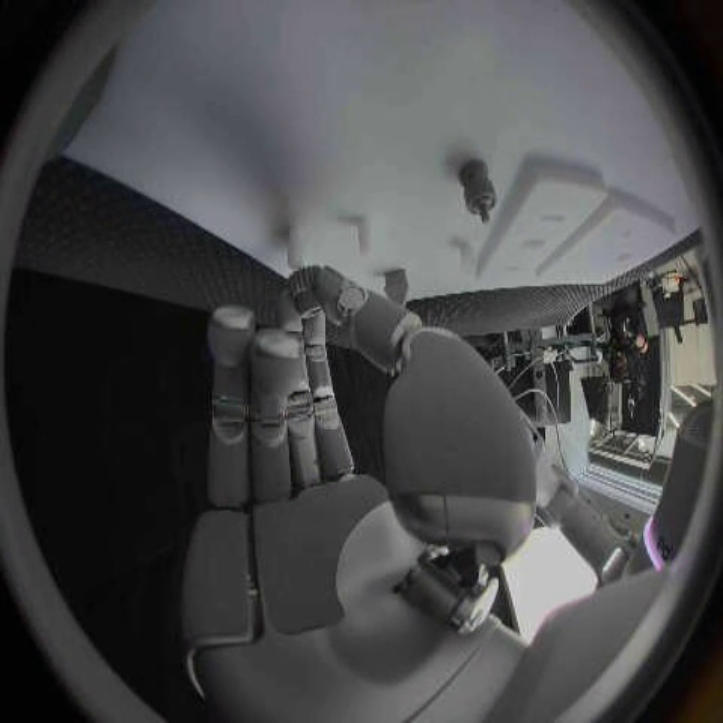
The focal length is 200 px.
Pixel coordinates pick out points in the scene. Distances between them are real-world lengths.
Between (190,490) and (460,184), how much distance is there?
0.641 meters

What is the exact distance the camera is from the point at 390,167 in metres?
0.070

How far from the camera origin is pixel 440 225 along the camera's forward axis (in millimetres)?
105

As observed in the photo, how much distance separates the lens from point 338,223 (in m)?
0.103

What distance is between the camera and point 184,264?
0.357ft

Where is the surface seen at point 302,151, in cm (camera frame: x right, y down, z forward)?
(-2.0, -6.4, 5.9)

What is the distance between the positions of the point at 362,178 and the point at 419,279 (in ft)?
0.398

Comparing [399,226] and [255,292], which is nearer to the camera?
[399,226]

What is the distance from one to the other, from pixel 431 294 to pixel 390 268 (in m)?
0.085

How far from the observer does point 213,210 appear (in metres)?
0.074

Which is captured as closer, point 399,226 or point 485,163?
point 485,163

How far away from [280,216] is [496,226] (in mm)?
126

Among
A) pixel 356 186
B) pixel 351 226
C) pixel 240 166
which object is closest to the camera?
pixel 240 166

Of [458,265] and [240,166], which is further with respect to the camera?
[458,265]

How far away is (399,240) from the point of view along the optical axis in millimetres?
121

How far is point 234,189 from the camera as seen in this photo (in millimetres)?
68

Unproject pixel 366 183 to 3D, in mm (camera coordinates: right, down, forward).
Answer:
(5, -64, 78)

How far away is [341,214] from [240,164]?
5.4 centimetres

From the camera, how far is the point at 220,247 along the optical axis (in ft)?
0.350

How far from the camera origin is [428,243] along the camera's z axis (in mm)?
124

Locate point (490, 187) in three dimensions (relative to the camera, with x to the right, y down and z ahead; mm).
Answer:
(56, -58, 62)

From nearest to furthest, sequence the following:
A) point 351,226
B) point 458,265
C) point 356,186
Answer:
point 356,186 < point 351,226 < point 458,265
